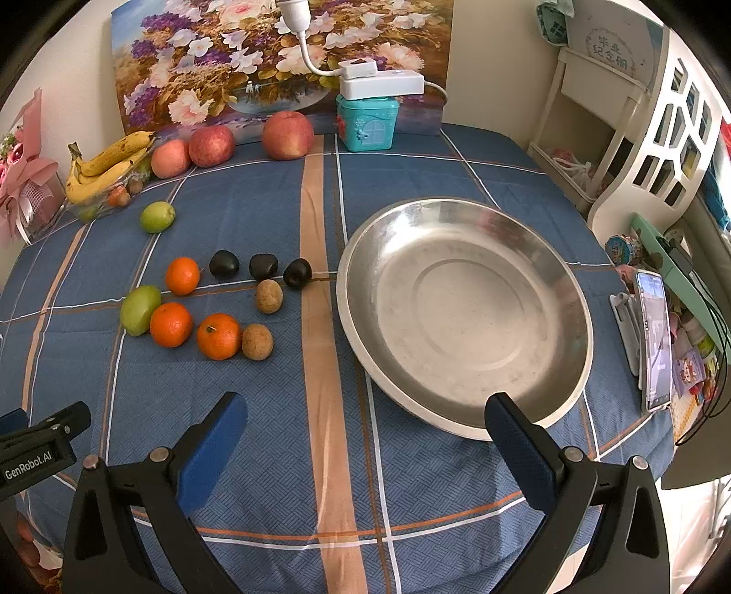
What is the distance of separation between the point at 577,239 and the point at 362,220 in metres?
0.305

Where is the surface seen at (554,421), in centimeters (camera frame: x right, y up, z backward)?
(13.2, -7.5, -15.2)

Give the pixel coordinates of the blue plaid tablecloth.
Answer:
[256,411]

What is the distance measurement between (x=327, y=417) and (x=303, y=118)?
1.202 ft

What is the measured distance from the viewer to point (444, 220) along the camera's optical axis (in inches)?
10.54

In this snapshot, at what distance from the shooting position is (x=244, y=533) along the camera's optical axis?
132mm

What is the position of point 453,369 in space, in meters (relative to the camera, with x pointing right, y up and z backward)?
(0.069, -0.043, -0.205)

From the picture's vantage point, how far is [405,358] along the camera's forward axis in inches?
8.16

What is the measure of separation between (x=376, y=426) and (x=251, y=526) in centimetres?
11.4

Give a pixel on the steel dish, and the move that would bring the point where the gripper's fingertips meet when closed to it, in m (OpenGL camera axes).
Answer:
(462, 315), offset (0.083, 0.035, -0.102)

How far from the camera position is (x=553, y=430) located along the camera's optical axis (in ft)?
0.584

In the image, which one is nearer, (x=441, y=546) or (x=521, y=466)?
(x=521, y=466)

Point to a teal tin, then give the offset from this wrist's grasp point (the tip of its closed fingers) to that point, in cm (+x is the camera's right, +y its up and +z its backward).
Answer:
[368,122], offset (0.5, 30.0, -19.3)

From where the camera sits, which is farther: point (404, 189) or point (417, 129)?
point (417, 129)

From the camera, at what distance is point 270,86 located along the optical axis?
31.3 centimetres

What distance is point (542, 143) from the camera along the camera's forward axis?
17.67 inches

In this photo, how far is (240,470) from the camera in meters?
0.157

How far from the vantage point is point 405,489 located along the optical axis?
15.8cm

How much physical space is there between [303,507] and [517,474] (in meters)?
0.138

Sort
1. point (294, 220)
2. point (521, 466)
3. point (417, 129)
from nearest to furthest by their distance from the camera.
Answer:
point (521, 466), point (294, 220), point (417, 129)
